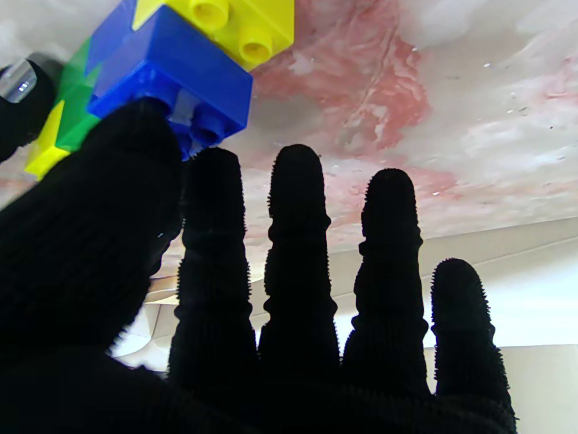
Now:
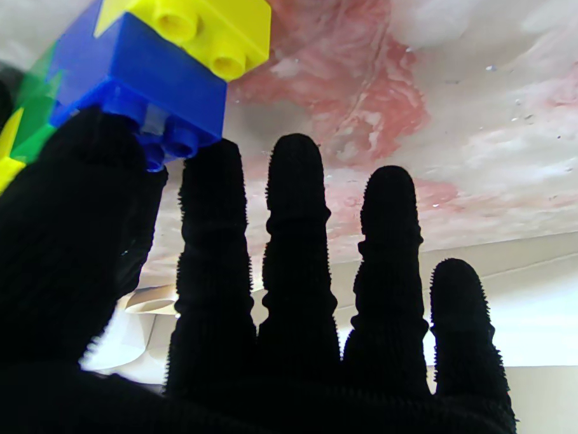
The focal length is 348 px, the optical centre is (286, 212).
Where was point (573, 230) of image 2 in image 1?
[566, 217]
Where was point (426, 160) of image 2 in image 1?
[427, 150]
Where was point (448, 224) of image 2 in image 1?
[447, 211]
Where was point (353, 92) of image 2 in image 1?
[362, 87]
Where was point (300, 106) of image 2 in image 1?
[313, 101]
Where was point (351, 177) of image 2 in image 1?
[356, 167]
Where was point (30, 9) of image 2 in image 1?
[74, 15]
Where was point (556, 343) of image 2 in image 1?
[549, 324]
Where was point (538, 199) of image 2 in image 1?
[533, 187]
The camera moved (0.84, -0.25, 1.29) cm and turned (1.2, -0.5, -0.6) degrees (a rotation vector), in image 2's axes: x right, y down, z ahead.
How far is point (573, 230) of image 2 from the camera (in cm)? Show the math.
In image 1: (566, 217)
Lens distortion: small
With the camera's turn undone = (566, 217) rotated by (-1.2, 0.5, 0.6) degrees = (571, 227)
Disparity in y = 227 - 230 = -3 px, too small to triangulate
Estimated depth: about 34.2 cm
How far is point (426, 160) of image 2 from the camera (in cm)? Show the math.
In image 1: (427, 150)
Lens distortion: small
With the camera's turn undone = (427, 150) rotated by (-1.2, 0.5, 0.6) degrees = (431, 159)
Disparity in x = 431 - 426 = 5 px, too small to triangulate
Estimated depth: about 20.4 cm
